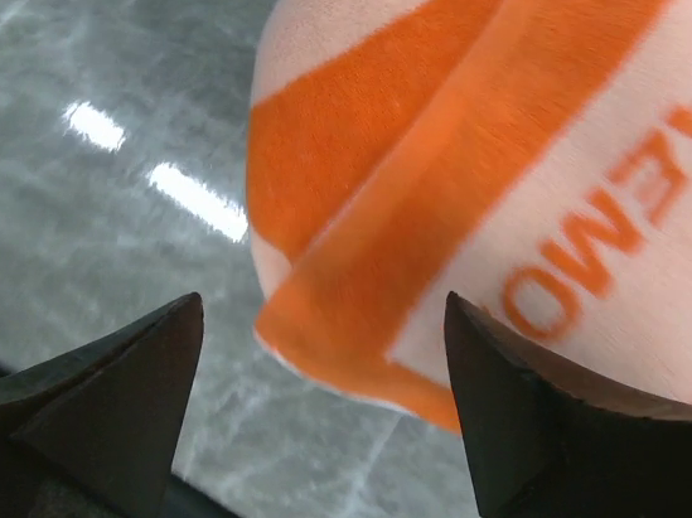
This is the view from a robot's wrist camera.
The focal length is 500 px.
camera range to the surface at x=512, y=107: 176 mm
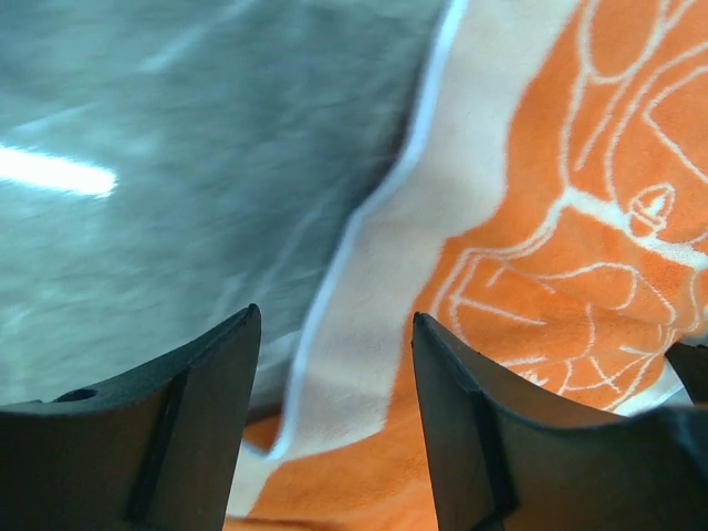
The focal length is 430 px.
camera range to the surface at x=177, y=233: 170 mm
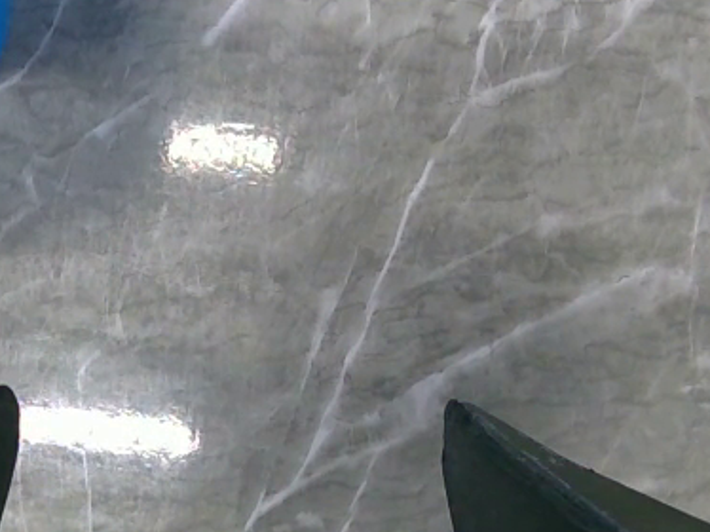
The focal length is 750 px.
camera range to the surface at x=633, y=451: 250 mm
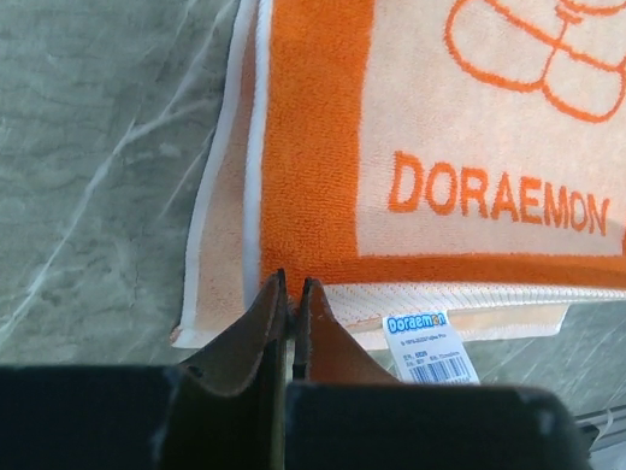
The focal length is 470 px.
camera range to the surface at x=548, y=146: 278 mm
